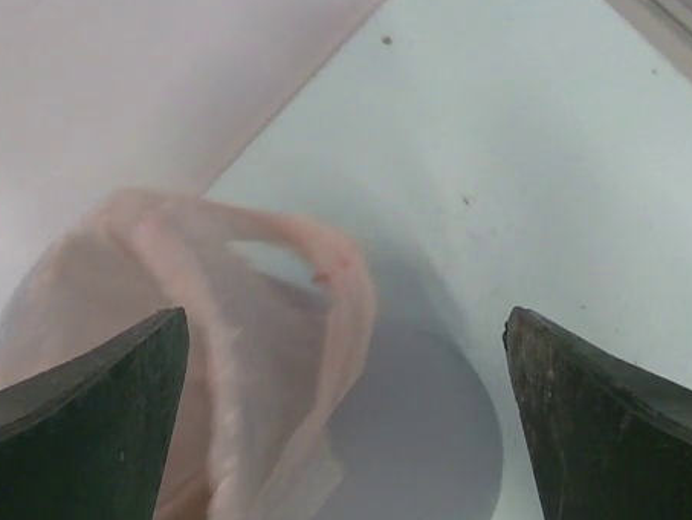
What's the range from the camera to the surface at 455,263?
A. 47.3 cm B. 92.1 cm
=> A
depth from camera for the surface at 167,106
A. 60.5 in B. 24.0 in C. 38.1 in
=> B
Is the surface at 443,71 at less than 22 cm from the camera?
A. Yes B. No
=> B
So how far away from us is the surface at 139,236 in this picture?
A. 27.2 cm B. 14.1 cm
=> A
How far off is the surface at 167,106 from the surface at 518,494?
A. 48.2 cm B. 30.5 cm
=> A
